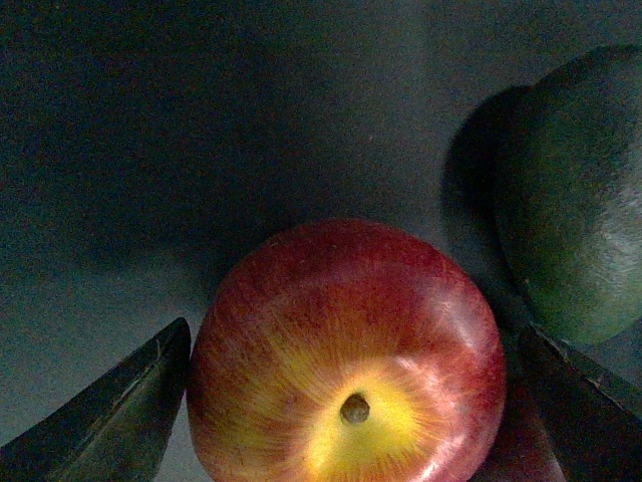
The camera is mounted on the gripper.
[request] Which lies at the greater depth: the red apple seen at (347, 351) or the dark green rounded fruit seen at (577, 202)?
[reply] Given the red apple seen at (347, 351) and the dark green rounded fruit seen at (577, 202), the farther one from the lens is the dark green rounded fruit.
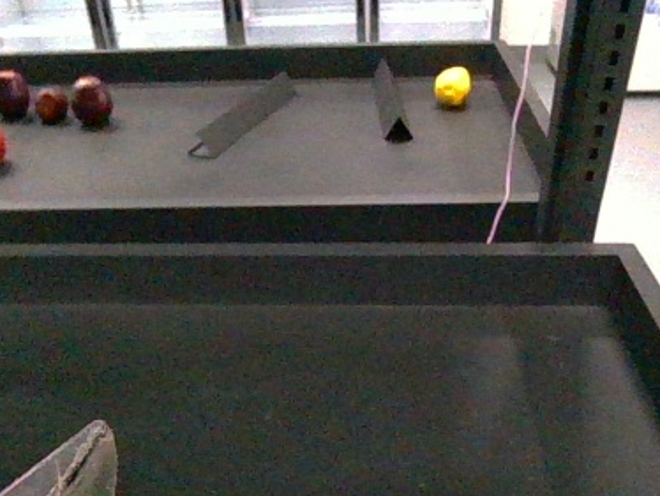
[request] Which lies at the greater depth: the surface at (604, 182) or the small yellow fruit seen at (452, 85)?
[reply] Given the surface at (604, 182) and the small yellow fruit seen at (452, 85), the farther one from the lens is the small yellow fruit seen at (452, 85).
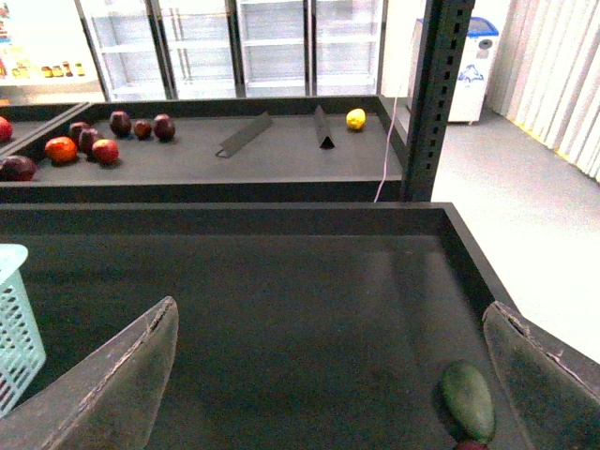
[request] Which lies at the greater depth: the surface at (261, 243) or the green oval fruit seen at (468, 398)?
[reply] Given the surface at (261, 243) and the green oval fruit seen at (468, 398), the farther one from the lens is the surface at (261, 243).
